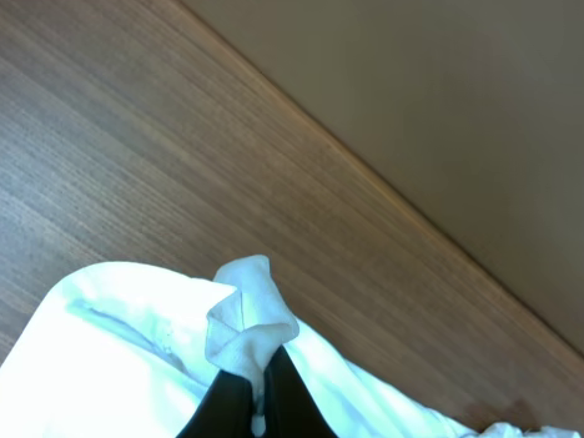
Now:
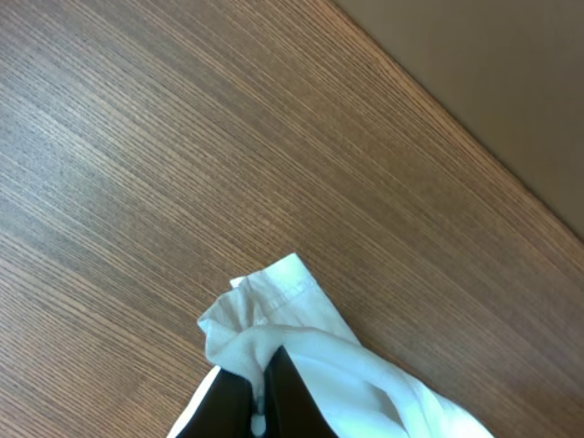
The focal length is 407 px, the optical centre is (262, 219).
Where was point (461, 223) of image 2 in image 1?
[412, 293]
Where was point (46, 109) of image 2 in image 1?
[19, 196]
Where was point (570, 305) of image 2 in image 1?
[519, 366]
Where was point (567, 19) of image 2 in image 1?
[479, 125]
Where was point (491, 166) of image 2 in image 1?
[436, 239]
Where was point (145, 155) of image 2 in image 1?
[113, 237]
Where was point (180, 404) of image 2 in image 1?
out of view
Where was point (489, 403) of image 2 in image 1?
out of view
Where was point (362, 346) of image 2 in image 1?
hidden
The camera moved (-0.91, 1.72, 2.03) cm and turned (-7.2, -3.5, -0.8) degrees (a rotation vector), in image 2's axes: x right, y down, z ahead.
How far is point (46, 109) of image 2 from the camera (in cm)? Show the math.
Match in image 1: (19, 196)
Lens distortion: small
Without the rotation = (19, 196) rotated by (7.2, 3.5, 0.8) degrees = (49, 143)
Parallax in y = 143 − 109 = 34 px
Pixels from centre = 143 − 219 = -76 px
Depth = (focal length × move down − pixels from centre × move ahead) ÷ parallax = (407 × 1.72 − (-76) × 2.03) ÷ 34 = (700.04 − (-154.28)) ÷ 34 = 854.32 ÷ 34 = 25.1 cm
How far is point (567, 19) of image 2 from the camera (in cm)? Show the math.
Match in image 1: (479, 125)
Lens distortion: small
Without the rotation = (479, 125) rotated by (7.2, 3.5, 0.8) degrees = (523, 68)
Parallax in y = 68 − 19 = 49 px
Pixels from centre = 68 − 219 = -151 px
Depth = (focal length × move down − pixels from centre × move ahead) ÷ parallax = (407 × 1.72 − (-151) × 2.03) ÷ 49 = (700.04 − (-306.53)) ÷ 49 = 1006.57 ÷ 49 = 20.5 cm
